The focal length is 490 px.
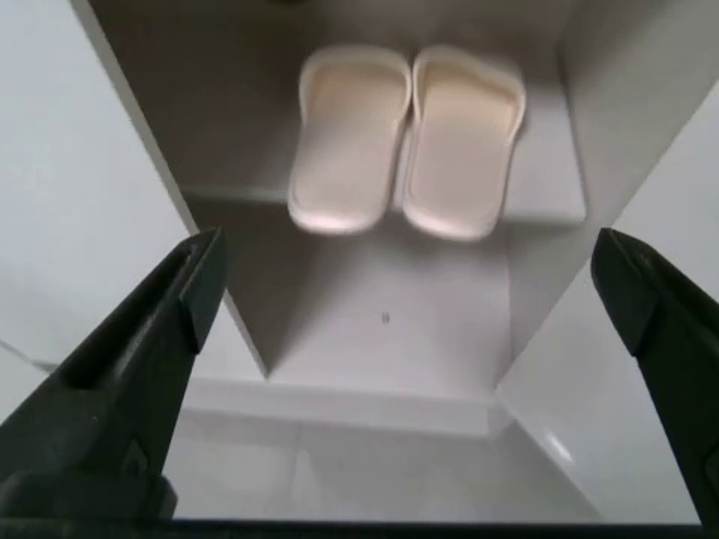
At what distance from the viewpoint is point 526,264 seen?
473 millimetres

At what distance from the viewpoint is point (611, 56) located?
1.008 ft

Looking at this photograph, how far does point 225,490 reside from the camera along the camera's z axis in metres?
0.562

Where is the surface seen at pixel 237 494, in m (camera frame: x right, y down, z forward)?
(-0.137, 0.255, 0.559)

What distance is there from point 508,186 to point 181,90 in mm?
287

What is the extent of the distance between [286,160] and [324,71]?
7.5 centimetres

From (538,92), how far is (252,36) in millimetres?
258

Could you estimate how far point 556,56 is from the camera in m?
0.410

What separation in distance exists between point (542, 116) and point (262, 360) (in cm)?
34.4

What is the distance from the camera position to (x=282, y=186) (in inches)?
14.20

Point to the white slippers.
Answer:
(459, 157)

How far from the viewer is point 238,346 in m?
0.466

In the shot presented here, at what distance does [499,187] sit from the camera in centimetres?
33.5

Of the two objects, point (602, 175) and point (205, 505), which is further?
point (205, 505)

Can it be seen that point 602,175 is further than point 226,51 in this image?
No

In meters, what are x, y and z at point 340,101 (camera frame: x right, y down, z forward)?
(-0.014, -0.128, 0.374)

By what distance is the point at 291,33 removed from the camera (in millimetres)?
451
